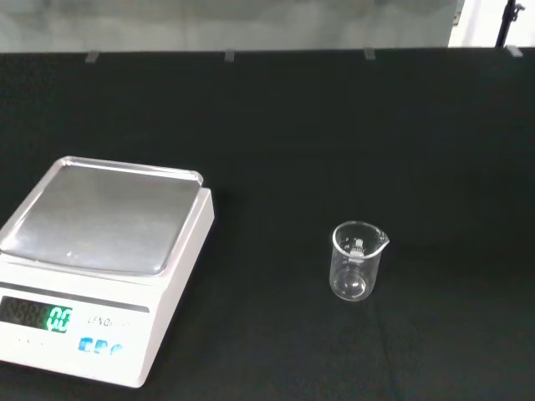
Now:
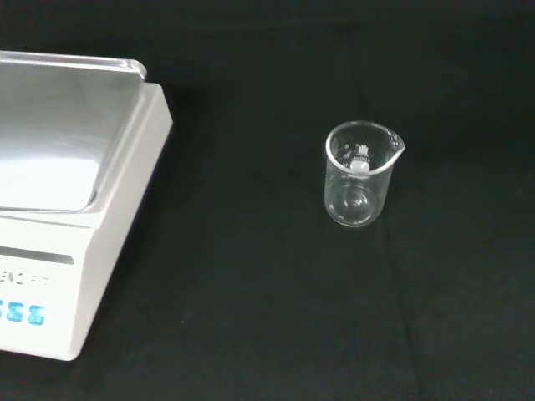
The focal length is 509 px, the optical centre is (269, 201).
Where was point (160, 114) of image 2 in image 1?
[208, 210]
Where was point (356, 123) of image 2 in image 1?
[355, 222]
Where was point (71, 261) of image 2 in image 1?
[147, 311]
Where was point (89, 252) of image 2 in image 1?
[159, 305]
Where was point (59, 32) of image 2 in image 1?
[128, 146]
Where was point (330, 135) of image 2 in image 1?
[336, 230]
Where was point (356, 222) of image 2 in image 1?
[353, 296]
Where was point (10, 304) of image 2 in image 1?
[97, 341]
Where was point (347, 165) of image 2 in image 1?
[347, 252]
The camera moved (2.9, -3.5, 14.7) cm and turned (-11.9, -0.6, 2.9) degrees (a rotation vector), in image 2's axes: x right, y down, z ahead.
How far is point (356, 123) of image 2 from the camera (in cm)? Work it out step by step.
Same point in image 1: (355, 222)
Lens distortion: small
Corrected for the turn = (355, 222) rotated by (11.9, 0.6, -2.9) degrees = (360, 111)
Disparity in y = 111 − 123 = -12 px
Pixels from centre = 111 − 201 = -90 px
Depth = (focal length × move down − pixels from centre × move ahead) / disparity = (509 × (-3.5) − (-90) × 14.7) / (-12) = (-1781.5 − (-1323)) / (-12) = -458.5 / (-12) = 38.2 cm
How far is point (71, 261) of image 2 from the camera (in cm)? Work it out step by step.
Same point in image 1: (147, 311)
Lens distortion: small
Corrected for the turn = (147, 311) rotated by (11.9, 0.6, -2.9) degrees = (158, 209)
Disparity in x = 158 − 71 = 87 px
Pixels from centre = 158 − 269 = -111 px
Depth = (focal length × move right − pixels from centre × move ahead) / disparity = (509 × 2.9 − (-111) × 14.7) / 87 = (1476.1 − (-1631.7)) / 87 = 3107.8 / 87 = 35.7 cm
